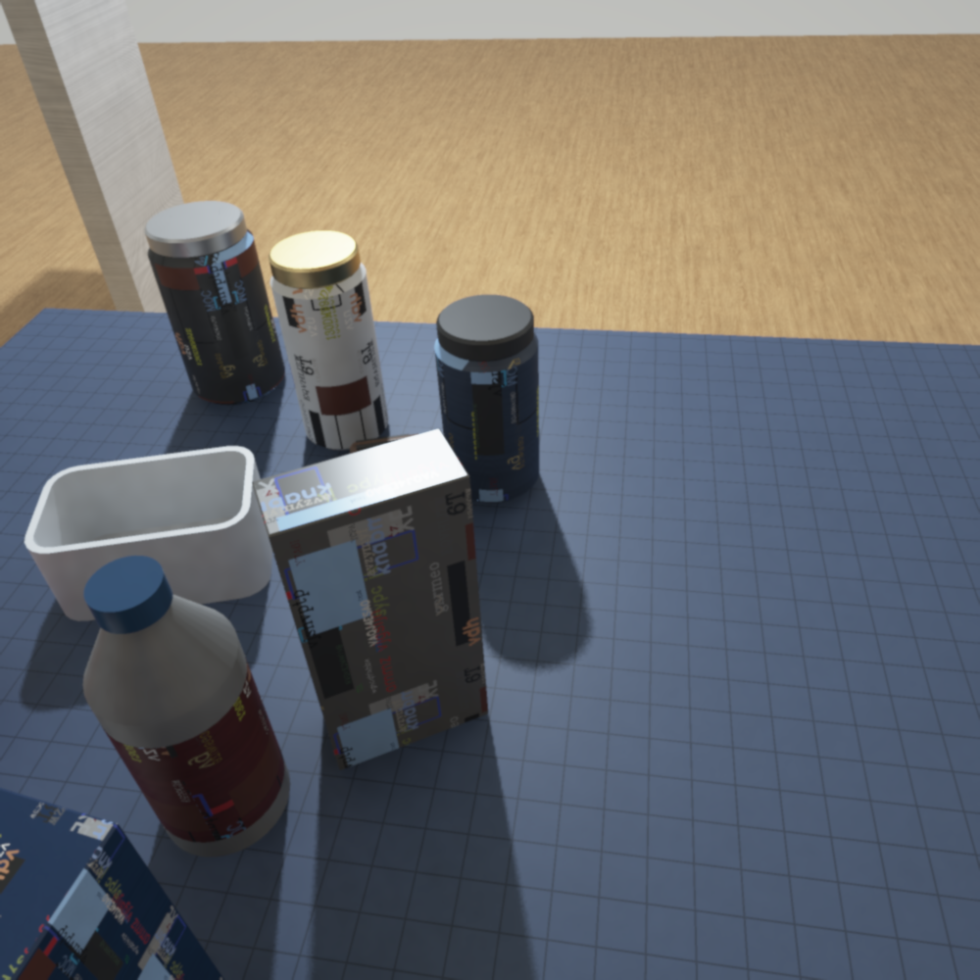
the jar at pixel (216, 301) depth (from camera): 64 centimetres
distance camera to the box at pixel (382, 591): 37 centimetres
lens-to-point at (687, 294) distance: 224 centimetres
